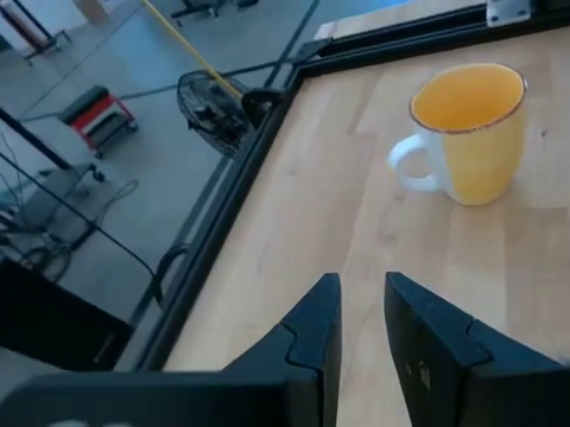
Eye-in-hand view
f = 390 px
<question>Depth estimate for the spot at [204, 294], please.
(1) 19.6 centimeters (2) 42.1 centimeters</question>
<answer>2</answer>
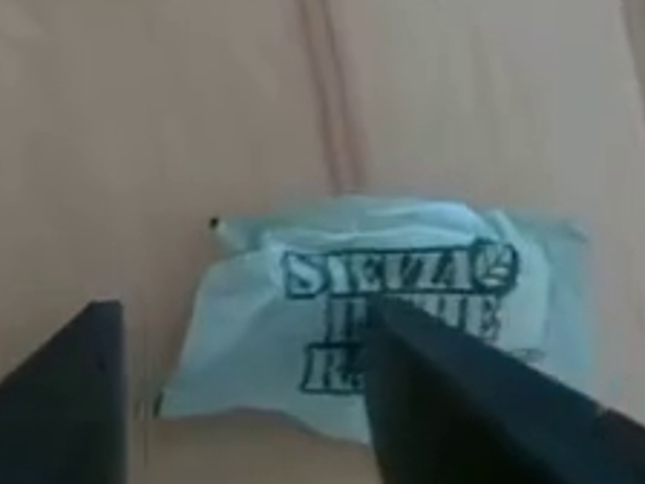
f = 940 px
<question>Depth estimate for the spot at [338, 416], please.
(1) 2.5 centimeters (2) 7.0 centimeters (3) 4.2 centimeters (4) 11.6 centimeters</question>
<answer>4</answer>
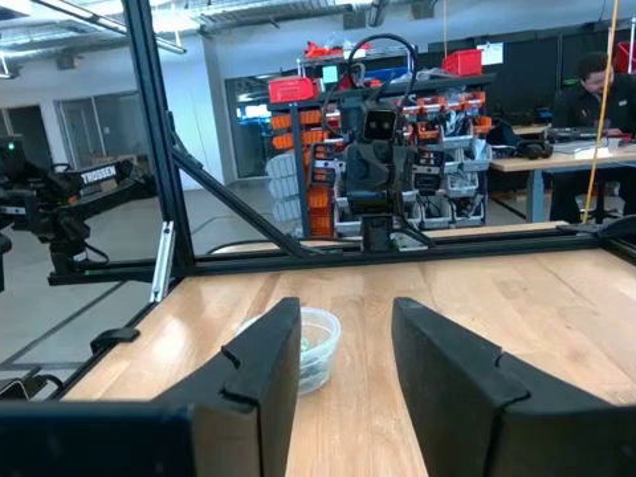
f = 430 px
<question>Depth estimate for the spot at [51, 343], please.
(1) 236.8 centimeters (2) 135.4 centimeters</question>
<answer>1</answer>
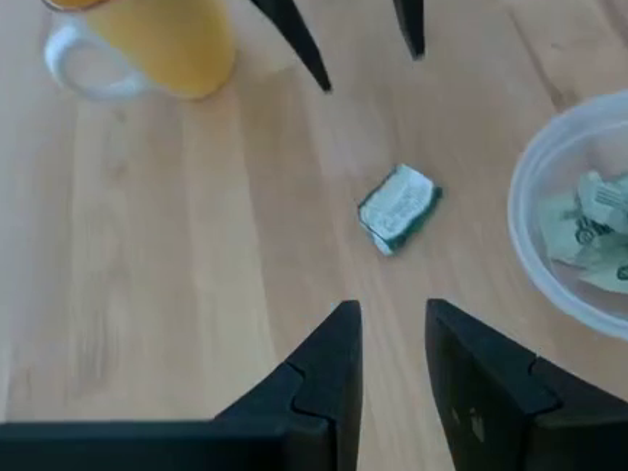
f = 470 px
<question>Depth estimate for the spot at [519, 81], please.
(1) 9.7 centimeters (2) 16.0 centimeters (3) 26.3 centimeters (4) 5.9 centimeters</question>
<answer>3</answer>
